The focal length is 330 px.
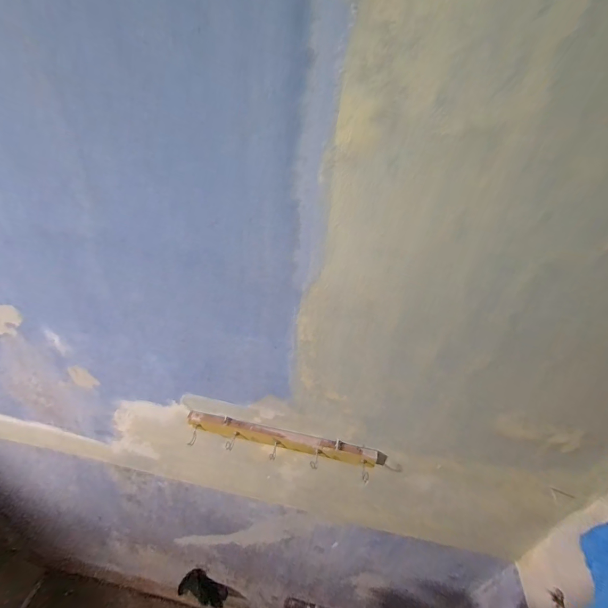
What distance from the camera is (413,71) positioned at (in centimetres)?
30.3

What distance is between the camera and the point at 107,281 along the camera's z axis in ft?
1.776

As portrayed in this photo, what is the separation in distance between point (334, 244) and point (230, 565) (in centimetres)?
152.2

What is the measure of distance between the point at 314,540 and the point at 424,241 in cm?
95.7

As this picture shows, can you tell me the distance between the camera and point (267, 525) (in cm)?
97.3

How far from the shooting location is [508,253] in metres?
0.382

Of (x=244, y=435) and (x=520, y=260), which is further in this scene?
(x=244, y=435)

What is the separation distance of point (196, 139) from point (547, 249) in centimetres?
42.6

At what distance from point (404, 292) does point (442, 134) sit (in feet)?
0.613

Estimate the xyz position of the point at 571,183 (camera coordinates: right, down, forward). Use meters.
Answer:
(0.275, -0.124, 0.334)

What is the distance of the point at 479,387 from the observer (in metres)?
0.509

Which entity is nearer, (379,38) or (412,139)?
(379,38)

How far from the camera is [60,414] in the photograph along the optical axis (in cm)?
83.6

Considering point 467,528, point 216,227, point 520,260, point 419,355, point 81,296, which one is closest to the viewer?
point 520,260

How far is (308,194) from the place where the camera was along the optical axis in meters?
0.384

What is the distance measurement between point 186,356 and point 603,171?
0.632 metres

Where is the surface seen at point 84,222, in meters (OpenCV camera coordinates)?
(-0.320, -0.119, 0.473)

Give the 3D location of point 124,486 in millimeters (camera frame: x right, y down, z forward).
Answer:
(-560, 570, 1013)

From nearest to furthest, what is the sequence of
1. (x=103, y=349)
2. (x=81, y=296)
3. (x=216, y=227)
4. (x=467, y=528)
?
(x=216, y=227)
(x=81, y=296)
(x=103, y=349)
(x=467, y=528)

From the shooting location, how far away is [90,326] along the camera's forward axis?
0.615 metres

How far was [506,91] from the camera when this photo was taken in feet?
0.980

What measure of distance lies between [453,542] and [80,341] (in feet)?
3.271

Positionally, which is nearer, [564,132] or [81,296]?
[564,132]
